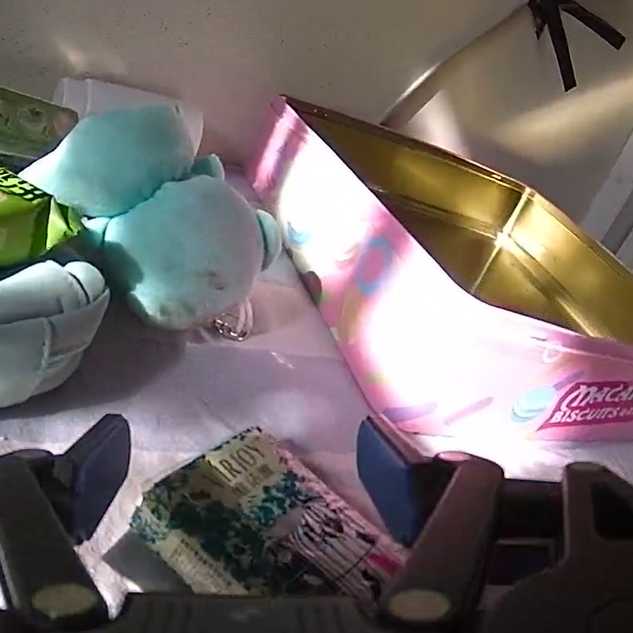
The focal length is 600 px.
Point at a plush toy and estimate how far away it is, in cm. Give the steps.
Location: (173, 237)
Endpoints: (80, 121), (237, 305)
Size in the image = √((237 - 80)² + (305 - 121)²) = 242 px
Real size ≈ 10.5 cm
Distance from the camera = focal length · real size / size in the image = 600 · 10.5 / 242 = 26.0 cm
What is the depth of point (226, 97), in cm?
46.0
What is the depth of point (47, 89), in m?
0.412
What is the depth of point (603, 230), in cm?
65.4
